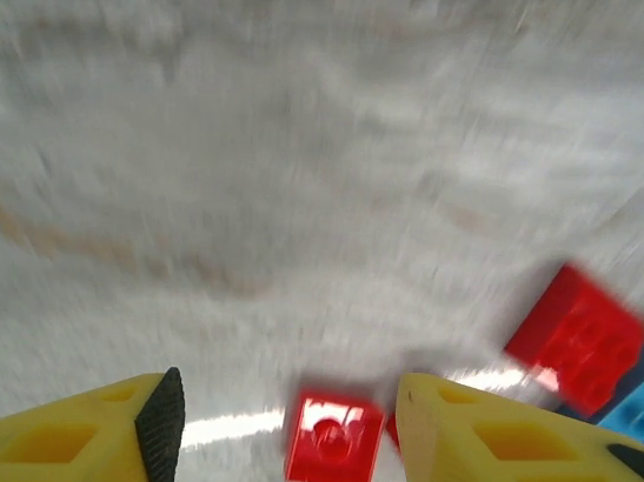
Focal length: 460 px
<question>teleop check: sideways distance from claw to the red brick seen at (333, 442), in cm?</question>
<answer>right 1.8</answer>
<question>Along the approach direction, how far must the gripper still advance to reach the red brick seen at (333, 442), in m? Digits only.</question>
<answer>0.051</answer>
